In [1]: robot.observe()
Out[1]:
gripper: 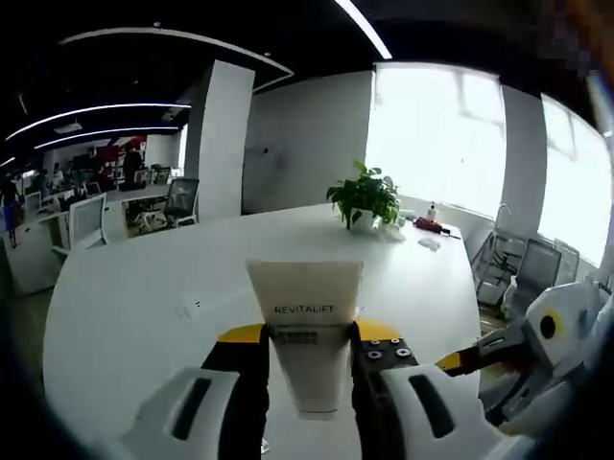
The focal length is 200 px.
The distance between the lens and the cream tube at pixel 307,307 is 9.6 cm.
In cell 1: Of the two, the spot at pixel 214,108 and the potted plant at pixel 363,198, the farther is the spot at pixel 214,108.
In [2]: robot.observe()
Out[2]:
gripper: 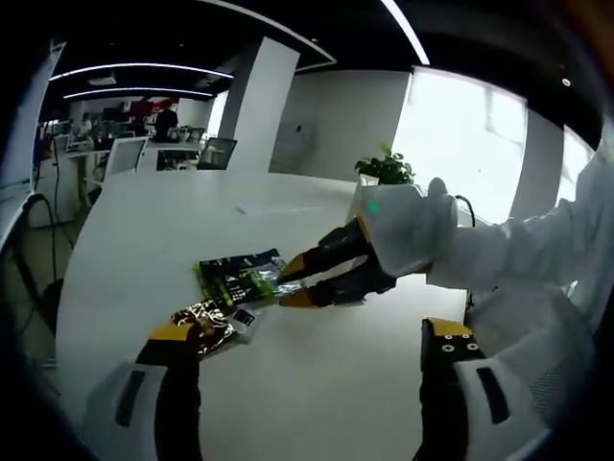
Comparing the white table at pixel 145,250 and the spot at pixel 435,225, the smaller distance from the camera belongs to the spot at pixel 435,225.
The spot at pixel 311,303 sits 20.6 cm from the camera.
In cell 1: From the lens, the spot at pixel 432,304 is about 45.8 cm away.
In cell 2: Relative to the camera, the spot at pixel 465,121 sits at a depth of 171.6 cm.
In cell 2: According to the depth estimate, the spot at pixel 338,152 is 303.0 cm from the camera.
